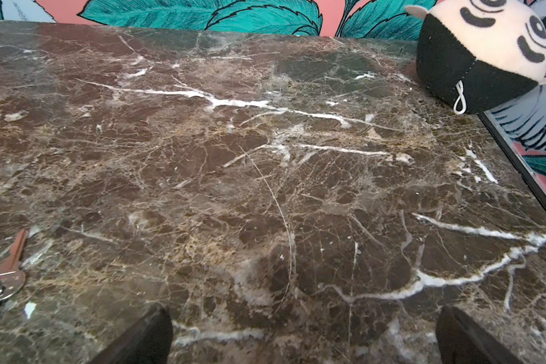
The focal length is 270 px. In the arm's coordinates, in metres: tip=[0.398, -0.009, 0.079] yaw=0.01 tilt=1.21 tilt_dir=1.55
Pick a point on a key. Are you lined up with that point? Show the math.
Key: at (4, 281)
Spot straight below the gripper: (290, 360)
Gap right in the picture ≈ -0.166 m
Gap up in the picture ≈ 0.036 m
Picture right, in the arm's axes = (cos(yaw), sin(yaw)) = (cos(0.01), sin(0.01)) = (1.000, 0.010)
Picture up, in the arm's axes = (-sin(yaw), cos(yaw)) = (-0.010, 1.000)
Move = gap right × picture right + gap up × picture up = -0.166 × (1.000, 0.010) + 0.036 × (-0.010, 1.000) = (-0.166, 0.034) m
Target = tip + move = (0.398, -0.009) + (-0.166, 0.034) = (0.232, 0.025) m
Length of the move = √((-0.166)² + 0.034²) = 0.169 m
Lined up (within 0.02 m)? 0.169 ≥ 0.02, so no
